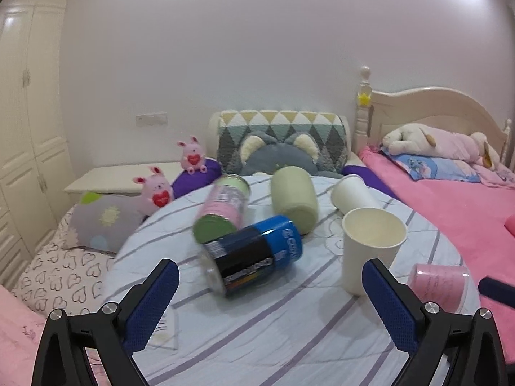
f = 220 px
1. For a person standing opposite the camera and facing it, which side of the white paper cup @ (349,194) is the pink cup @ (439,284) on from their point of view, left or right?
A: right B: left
B
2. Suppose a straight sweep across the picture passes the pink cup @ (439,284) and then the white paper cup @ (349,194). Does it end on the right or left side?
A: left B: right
A
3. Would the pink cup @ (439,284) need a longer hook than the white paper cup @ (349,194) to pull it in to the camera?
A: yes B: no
B
